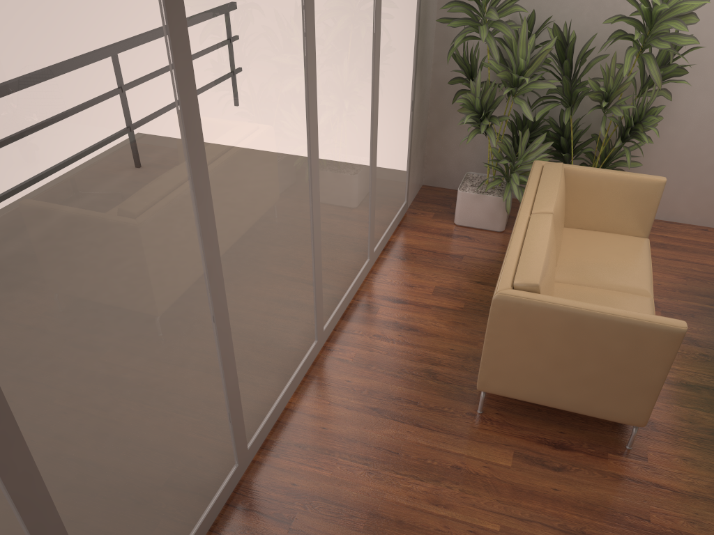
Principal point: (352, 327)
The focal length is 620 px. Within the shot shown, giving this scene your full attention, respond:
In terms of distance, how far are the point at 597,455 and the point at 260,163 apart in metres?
2.21

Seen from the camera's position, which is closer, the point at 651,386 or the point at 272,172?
the point at 272,172

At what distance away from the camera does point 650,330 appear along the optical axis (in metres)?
2.78

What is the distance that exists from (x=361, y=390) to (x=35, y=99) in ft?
8.04

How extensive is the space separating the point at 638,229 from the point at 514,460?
6.74ft

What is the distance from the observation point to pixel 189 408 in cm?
239

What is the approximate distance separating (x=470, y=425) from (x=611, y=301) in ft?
3.67

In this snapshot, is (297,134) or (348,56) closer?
(297,134)

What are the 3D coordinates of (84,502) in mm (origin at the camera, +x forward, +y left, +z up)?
(1890, 823, -539)

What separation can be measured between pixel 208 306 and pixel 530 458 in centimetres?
183

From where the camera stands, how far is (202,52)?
1.99 m

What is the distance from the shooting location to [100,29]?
156 centimetres

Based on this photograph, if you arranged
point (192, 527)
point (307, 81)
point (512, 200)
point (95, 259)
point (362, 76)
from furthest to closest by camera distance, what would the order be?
point (512, 200) → point (362, 76) → point (307, 81) → point (192, 527) → point (95, 259)

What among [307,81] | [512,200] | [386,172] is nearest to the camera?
[307,81]

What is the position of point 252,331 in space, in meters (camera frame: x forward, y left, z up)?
(2.80, 0.46, -0.02)

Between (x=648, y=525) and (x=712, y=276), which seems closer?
(x=648, y=525)

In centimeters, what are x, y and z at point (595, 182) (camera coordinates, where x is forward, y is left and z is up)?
(415, -164, 97)

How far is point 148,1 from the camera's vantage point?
1702mm

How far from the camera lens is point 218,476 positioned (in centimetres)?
278

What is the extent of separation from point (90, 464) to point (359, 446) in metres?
1.59

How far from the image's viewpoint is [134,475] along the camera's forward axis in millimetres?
2125

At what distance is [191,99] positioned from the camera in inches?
77.8

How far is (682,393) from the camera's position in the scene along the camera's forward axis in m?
3.55
